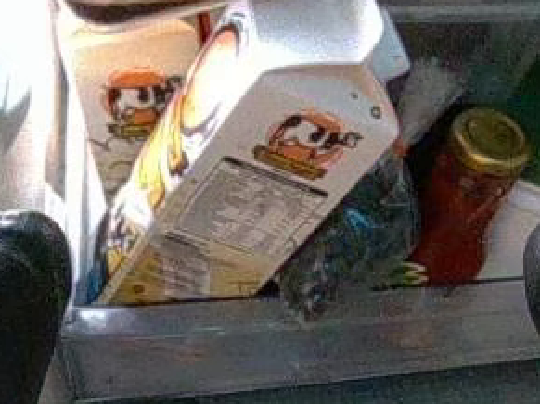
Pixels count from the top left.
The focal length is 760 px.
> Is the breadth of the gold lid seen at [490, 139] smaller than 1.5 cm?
no
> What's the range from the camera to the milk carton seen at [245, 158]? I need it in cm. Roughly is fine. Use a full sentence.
From the lens, the milk carton seen at [245, 158] is about 31 cm away.
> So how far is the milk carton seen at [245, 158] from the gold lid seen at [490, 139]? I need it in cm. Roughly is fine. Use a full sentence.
The distance separating the milk carton seen at [245, 158] and the gold lid seen at [490, 139] is roughly 12 cm.
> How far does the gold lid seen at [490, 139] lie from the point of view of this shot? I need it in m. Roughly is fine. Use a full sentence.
From where the picture was taken, the gold lid seen at [490, 139] is about 0.35 m away.
